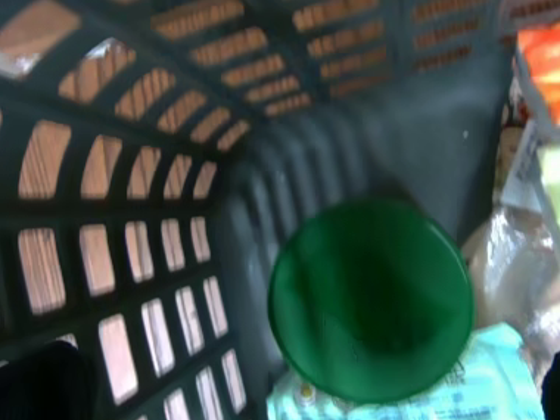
Who is nearer to the camera, the point at (391, 317) or the point at (289, 416)?
Should be the point at (391, 317).
Who is nearer to the camera, the point at (506, 208) or the point at (149, 9)?
Should be the point at (149, 9).
Who is nearer to the camera, the point at (143, 348) or the point at (130, 34)?
Should be the point at (130, 34).
is the point at (522, 276) closer than 40 cm to the camera
yes
